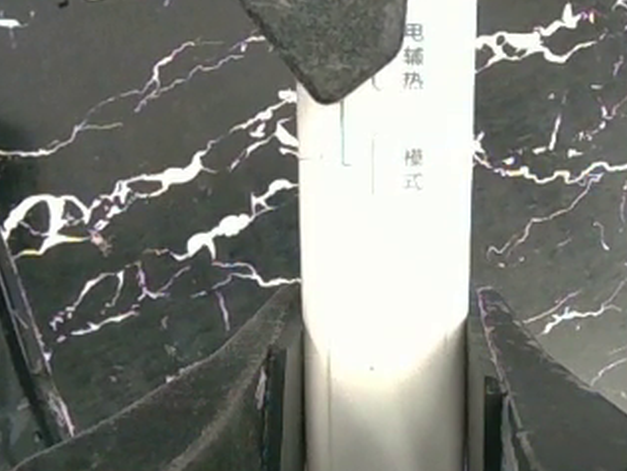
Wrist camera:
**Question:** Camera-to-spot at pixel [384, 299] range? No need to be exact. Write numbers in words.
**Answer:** Twelve centimetres.

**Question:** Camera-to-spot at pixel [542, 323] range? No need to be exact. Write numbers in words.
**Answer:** Thirty-five centimetres.

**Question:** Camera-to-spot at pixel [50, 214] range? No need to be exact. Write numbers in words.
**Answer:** Thirty-nine centimetres.

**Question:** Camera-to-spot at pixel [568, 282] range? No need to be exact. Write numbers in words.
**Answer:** Thirty-six centimetres.

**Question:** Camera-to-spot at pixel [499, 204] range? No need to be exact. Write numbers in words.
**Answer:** Thirty-seven centimetres.

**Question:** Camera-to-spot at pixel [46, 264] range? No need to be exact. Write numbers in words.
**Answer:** Thirty-eight centimetres.

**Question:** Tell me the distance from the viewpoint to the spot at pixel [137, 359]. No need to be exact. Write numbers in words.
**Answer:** Thirty-six centimetres.

